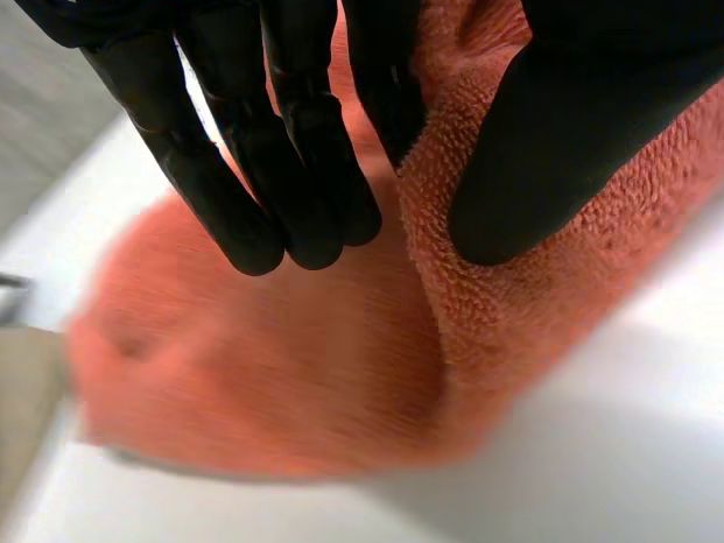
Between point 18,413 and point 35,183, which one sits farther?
point 35,183

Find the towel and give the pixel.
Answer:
(283, 376)

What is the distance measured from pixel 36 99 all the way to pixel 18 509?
48.8 centimetres

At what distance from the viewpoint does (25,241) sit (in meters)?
0.464

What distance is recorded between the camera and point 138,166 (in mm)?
445

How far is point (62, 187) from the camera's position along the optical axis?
0.527 metres

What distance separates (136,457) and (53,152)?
0.487m

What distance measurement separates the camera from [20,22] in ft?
1.634

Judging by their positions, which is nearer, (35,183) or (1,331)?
(1,331)

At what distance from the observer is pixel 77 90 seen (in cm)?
54.5

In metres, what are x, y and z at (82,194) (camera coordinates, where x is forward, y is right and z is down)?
(0.474, -0.291, -0.081)

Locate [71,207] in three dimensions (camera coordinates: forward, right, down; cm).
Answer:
(46.0, -29.3, -6.4)

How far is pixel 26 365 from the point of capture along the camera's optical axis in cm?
23.5

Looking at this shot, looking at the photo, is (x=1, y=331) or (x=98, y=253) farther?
(x=98, y=253)

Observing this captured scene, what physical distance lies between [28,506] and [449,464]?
185mm

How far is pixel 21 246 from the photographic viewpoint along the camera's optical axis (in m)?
0.459

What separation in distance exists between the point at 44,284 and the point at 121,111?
317 mm

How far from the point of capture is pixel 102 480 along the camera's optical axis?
19.2cm
